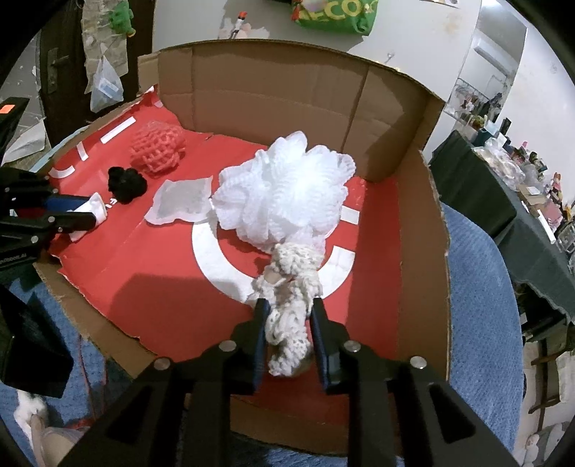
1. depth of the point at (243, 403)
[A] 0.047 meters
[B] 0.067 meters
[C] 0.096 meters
[C] 0.096 meters
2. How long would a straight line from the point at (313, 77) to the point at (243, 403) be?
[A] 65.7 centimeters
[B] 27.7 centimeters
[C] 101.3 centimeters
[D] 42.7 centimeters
[B] 27.7 centimeters
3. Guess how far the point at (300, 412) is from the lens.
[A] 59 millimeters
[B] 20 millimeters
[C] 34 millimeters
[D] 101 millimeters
[D] 101 millimeters
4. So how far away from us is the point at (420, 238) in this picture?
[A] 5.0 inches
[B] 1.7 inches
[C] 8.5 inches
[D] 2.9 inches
[A] 5.0 inches
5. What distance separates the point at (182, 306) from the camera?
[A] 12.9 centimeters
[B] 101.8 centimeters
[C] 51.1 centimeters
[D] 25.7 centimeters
[A] 12.9 centimeters
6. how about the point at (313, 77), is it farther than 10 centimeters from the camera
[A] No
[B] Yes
[B] Yes
